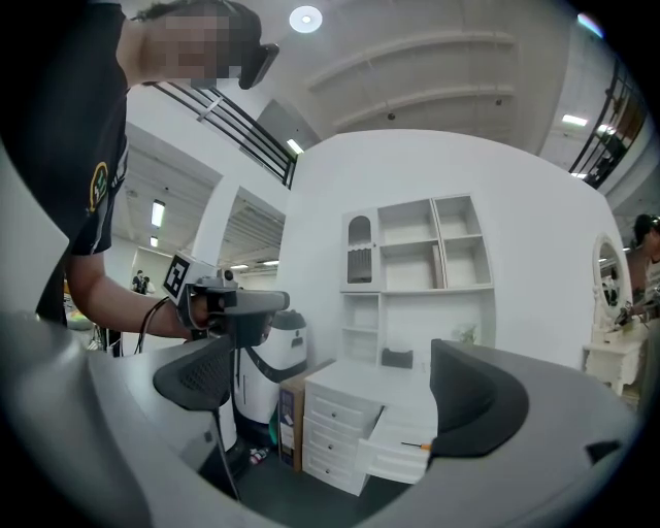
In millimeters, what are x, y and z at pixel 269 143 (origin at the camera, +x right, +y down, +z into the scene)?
(-1061, -2151, 2270)

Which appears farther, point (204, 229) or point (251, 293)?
point (204, 229)

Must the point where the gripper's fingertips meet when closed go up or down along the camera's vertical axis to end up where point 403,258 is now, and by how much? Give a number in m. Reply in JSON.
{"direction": "up", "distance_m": 0.103}

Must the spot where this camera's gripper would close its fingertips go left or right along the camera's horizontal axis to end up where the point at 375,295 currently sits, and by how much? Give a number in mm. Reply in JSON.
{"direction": "right", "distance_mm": 327}

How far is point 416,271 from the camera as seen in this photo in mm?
1139

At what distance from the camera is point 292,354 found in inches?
42.16

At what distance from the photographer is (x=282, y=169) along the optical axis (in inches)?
93.76

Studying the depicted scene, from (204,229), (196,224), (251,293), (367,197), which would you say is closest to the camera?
(251,293)

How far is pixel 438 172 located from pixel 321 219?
4.384 ft

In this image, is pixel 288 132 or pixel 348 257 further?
pixel 288 132

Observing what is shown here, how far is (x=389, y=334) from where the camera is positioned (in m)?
1.10

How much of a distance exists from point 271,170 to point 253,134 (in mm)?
676

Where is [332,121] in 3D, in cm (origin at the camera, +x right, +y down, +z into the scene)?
(10.3, -441.6, 379.8)

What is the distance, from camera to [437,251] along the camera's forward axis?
2.880ft

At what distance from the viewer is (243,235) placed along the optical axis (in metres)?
2.87

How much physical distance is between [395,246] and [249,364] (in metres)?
1.32

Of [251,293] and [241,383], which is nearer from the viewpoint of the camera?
[251,293]

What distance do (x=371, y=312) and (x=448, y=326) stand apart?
0.59 m

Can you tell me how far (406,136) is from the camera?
148.7cm

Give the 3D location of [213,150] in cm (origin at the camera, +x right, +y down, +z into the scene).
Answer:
(-122.8, -122.1, 120.9)

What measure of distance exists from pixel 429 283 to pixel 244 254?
14.146 ft

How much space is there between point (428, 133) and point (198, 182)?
9.259ft

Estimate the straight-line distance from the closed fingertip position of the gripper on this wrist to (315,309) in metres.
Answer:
1.43

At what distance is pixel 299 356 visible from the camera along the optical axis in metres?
1.16

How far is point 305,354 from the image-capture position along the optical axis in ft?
4.09

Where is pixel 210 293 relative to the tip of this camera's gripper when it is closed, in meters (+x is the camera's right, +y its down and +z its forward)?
(-0.150, -0.014, 0.070)

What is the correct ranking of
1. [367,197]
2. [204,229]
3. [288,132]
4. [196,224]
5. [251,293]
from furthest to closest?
[288,132] > [196,224] > [367,197] > [204,229] > [251,293]
